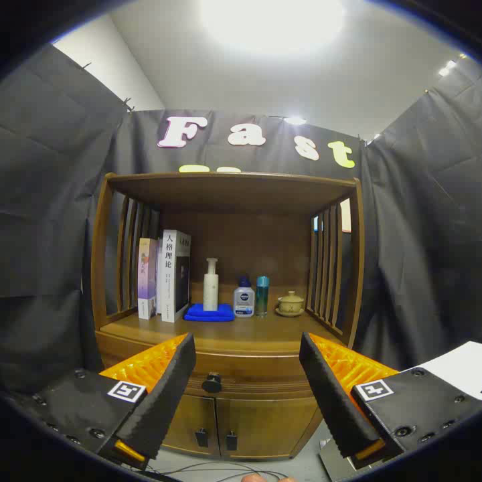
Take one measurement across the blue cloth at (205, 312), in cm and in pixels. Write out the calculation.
True size ~ 12.8 cm
Edges: (186, 312), (233, 312)
Apparent size = 233 - 186 = 47 px
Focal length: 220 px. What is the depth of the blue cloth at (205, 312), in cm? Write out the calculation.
Depth = focal length * true size / apparent size = 220 * 12.8 / 47 = 59.9 cm
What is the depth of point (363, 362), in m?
0.09
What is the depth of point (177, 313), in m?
0.55
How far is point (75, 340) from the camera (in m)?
0.65
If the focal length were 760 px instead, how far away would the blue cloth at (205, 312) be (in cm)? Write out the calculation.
Depth = focal length * true size / apparent size = 760 * 12.8 / 47 = 207.0 cm
